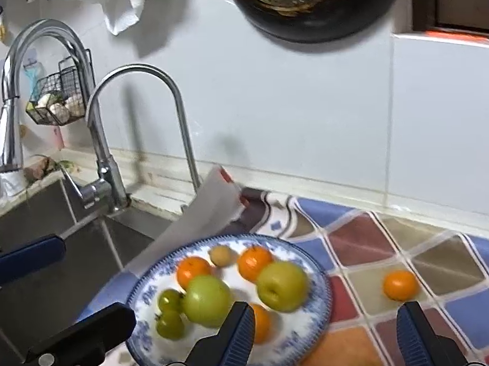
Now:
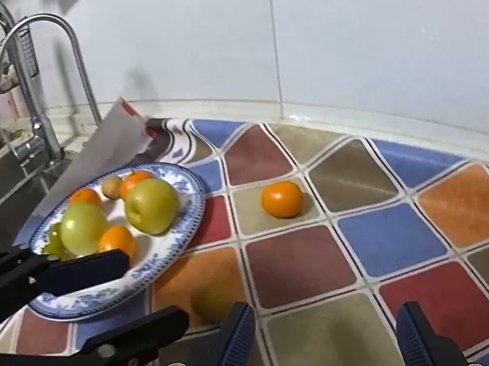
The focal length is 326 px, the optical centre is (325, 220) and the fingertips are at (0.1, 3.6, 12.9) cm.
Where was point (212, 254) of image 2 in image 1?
[346, 333]
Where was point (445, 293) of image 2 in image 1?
out of view
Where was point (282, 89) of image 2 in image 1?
[389, 182]
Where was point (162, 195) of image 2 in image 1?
[299, 280]
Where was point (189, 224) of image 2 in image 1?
[322, 305]
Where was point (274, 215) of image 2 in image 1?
[392, 298]
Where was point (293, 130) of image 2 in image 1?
[400, 221]
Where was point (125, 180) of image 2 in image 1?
[243, 255]
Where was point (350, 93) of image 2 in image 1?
[450, 193]
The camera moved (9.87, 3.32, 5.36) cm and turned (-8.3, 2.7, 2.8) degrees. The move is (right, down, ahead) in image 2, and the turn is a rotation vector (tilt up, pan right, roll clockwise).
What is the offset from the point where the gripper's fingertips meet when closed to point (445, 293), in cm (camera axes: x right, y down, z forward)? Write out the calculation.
In image 1: out of view, so can't triangulate
Depth by eye ≈ 21.0 cm
Right of the camera ≈ 8.2 cm
Down from the camera ≈ 5.0 cm
From the fingertips = (right, down, depth) - fingertips = (8.2, 5.0, 21.0) - (0.1, 3.6, 12.9) = (8.1, 1.4, 8.1) cm
Between the fingers? no
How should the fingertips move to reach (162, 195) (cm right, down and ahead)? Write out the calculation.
In image 1: (299, 280)
Lens distortion: too large to triangulate
Depth by eye ≈ 24.6 cm
Right of the camera ≈ -13.5 cm
Down from the camera ≈ -2.1 cm
From the fingertips = (right, down, depth) - fingertips = (-13.5, -2.1, 24.6) - (0.1, 3.6, 12.9) = (-13.6, -5.7, 11.7) cm
Between the fingers? no
